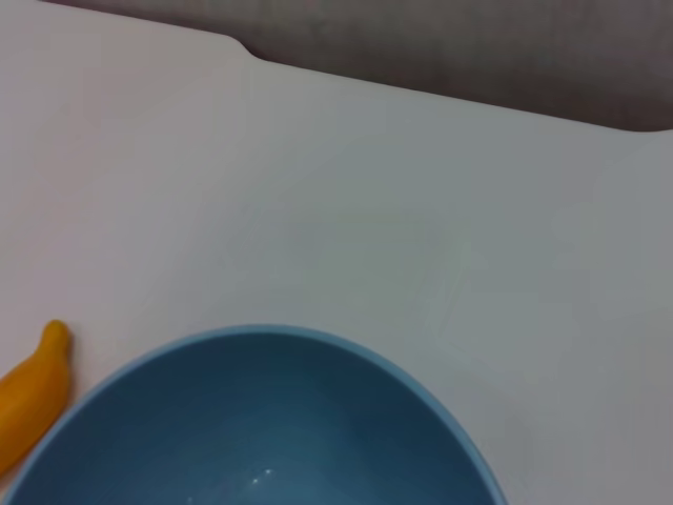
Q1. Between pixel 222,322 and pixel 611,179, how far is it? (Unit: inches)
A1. 10.3 in

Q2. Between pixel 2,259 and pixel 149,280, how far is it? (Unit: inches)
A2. 4.3 in

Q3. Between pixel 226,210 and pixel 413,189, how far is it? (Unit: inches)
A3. 5.0 in

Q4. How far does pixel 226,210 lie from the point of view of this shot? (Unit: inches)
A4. 17.1 in

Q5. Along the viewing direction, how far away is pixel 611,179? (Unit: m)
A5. 0.412 m

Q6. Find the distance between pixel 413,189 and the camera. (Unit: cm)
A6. 42.6 cm

